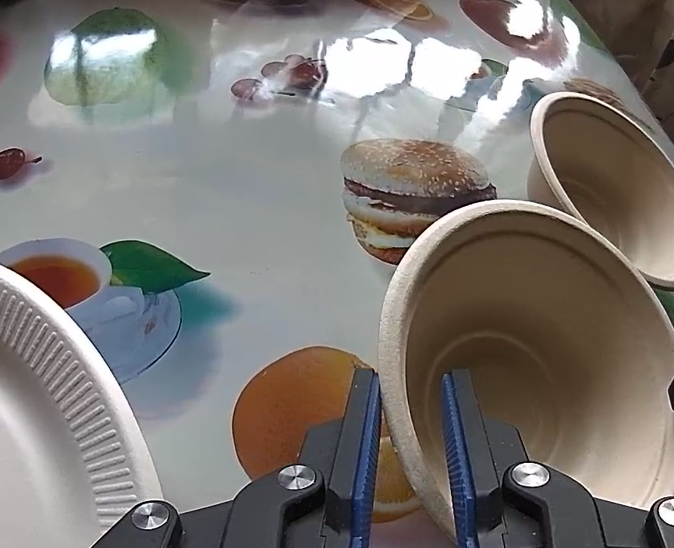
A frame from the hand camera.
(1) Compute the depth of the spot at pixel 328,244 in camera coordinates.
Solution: 21.2 cm
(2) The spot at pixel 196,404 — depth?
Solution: 16.6 cm
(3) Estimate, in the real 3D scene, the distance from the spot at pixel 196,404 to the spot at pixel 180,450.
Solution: 1.8 cm
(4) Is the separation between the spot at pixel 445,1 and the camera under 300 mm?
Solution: No
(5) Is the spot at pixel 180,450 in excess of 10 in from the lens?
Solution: No
